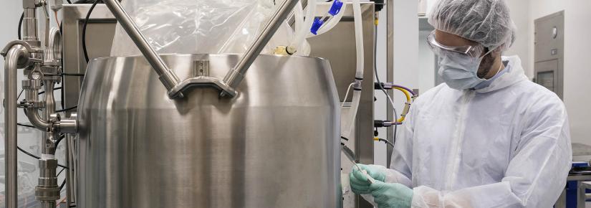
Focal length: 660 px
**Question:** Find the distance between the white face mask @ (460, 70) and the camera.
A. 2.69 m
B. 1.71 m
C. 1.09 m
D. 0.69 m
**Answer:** B

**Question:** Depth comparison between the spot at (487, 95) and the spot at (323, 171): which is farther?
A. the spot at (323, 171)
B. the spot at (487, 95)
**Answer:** B

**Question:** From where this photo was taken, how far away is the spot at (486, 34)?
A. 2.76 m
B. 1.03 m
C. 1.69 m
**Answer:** C

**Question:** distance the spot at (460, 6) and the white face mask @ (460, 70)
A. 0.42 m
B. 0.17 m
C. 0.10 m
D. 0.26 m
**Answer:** B

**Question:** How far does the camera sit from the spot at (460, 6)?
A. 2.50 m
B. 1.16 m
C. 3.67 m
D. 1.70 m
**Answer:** D

